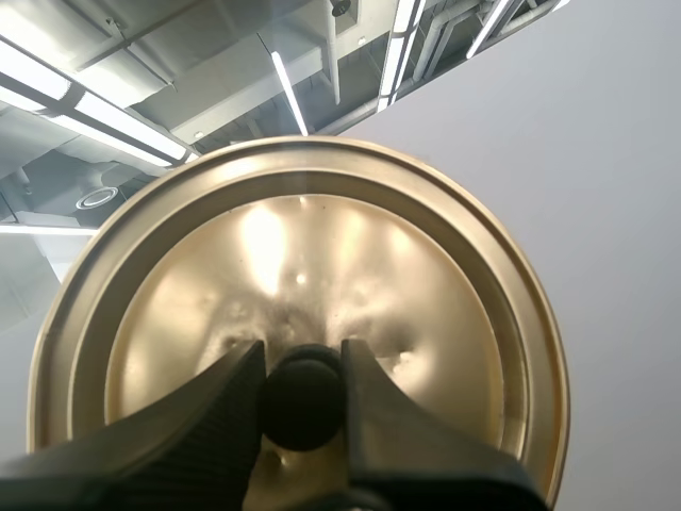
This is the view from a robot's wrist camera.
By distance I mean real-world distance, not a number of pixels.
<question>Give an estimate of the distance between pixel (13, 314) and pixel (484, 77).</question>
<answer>3.138 meters.</answer>
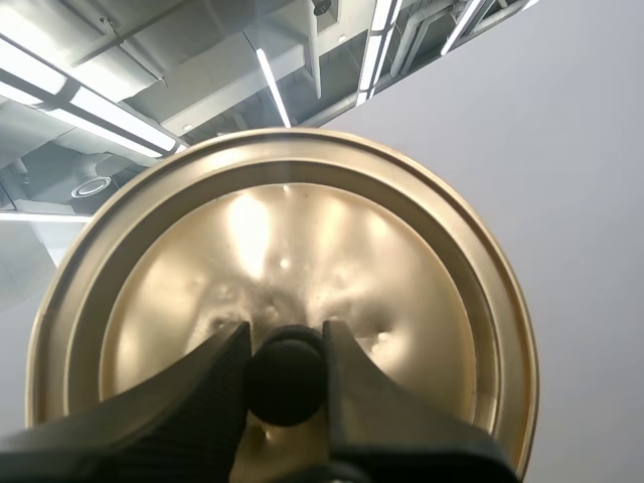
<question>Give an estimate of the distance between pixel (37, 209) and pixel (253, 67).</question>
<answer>2.140 meters.</answer>
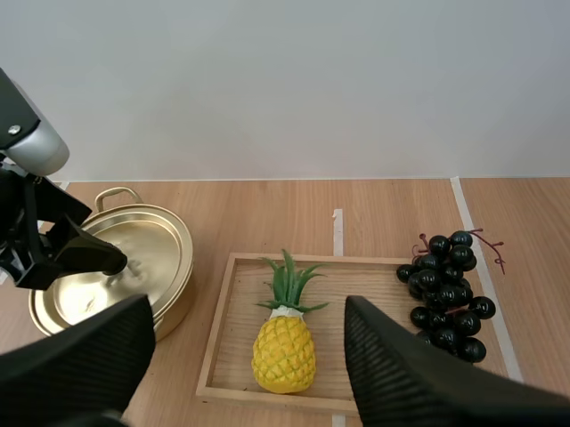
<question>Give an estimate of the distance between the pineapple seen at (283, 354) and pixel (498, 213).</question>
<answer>0.334 meters.</answer>
